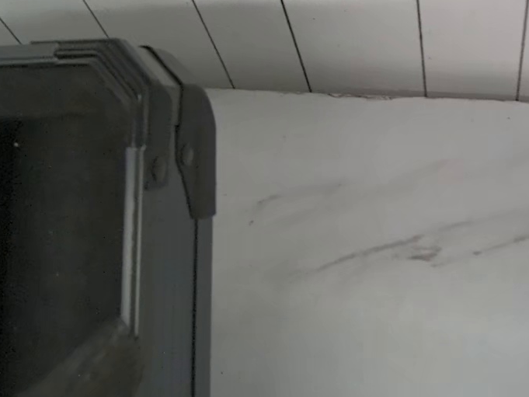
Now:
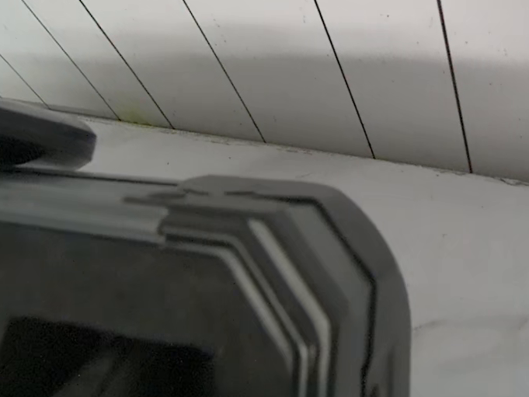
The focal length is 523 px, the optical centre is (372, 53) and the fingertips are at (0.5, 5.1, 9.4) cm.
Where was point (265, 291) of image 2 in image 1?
[115, 74]
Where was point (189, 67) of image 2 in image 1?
[65, 21]
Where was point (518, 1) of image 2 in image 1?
out of view
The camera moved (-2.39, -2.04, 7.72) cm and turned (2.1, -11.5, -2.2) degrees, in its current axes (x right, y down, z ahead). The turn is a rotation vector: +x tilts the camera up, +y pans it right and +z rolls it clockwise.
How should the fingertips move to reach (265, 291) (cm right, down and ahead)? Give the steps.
Same point in image 1: (115, 74)
Lens distortion: small
Corrected for the turn = (115, 74) rotated by (-2.1, 11.5, 2.2) degrees = (234, 84)
Shift in y = 84 - 291 = -207 px
Pixels from centre = 84 - 53 = 31 px
Depth = (focal length * move down - pixels from centre * move ahead) / shift = (523 * (-2.04) - 31 * 7.72) / (-207) = (-1066.92 - 239.32) / (-207) = -1306.24 / (-207) = 6.3 cm
Right of the camera ~ -1.3 cm
Down from the camera ~ 2.7 cm
Offset = (right, down, depth) - fingertips = (-1.3, 2.7, 6.3) - (0.5, 5.1, 9.4) = (-1.8, -2.4, -3.1) cm
Is that point where the fingertips would close? no
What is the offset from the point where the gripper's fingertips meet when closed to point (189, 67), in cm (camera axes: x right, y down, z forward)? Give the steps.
Same point in image 1: (65, 21)
Lens distortion: small, but non-square pixels can throw off triangulation
Depth ~ 27.8 cm
Right of the camera = (x - centre x) * depth / focal length = (189 - 372) * 27.8 / 523 = -9.7 cm
Down from the camera = (y - centre y) * depth / focal length = (67 - 53) * 27.8 / 523 = 0.7 cm
Offset = (right, down, depth) - fingertips = (-9.7, 0.7, 27.8) - (0.5, 5.1, 9.4) = (-10.2, -4.4, 18.4) cm
Is that point where the fingertips would close? no
